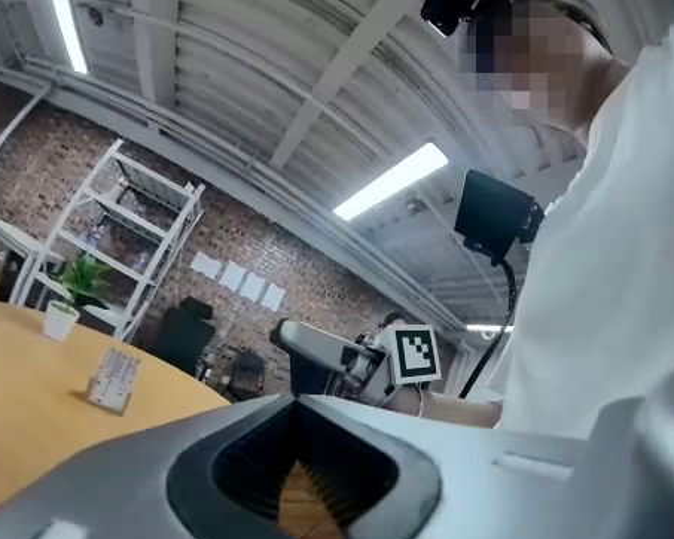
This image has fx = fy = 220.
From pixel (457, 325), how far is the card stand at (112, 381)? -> The distance from pixel (457, 325) to the card stand at (112, 381) is 5.37 metres.
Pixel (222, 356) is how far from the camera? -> Relative to the camera, pixel (222, 356) sits at a depth of 2.49 metres.
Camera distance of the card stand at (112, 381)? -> The card stand at (112, 381) appears at a camera distance of 0.39 metres.
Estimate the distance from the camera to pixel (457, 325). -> The estimated depth of pixel (457, 325) from the camera is 4.60 metres.
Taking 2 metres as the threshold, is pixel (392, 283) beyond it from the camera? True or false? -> True
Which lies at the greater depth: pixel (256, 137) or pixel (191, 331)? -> Between pixel (256, 137) and pixel (191, 331), the more distant from the lens is pixel (256, 137).
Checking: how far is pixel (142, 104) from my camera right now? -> The camera's distance to pixel (142, 104) comes out to 1.82 metres.
